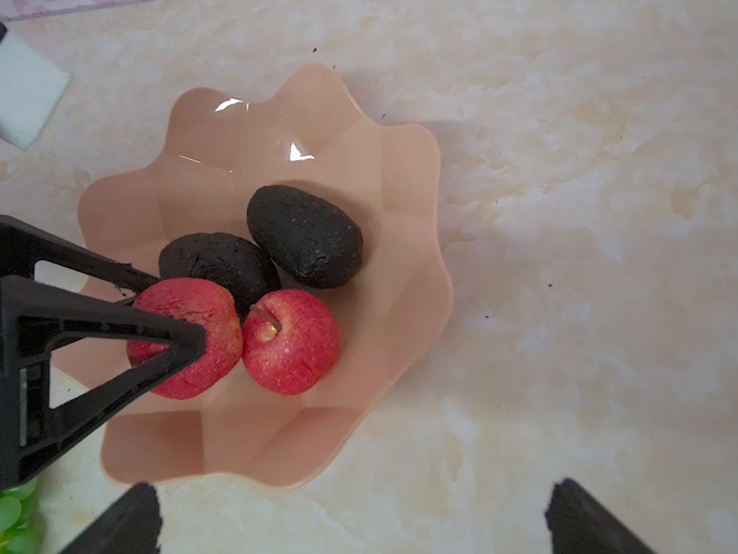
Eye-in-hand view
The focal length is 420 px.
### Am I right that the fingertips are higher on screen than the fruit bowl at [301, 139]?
no

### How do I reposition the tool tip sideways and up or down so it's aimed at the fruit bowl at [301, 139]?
31mm left and 26mm up

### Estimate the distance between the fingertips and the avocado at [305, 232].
approximately 169mm

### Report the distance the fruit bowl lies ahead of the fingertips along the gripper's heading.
approximately 246mm

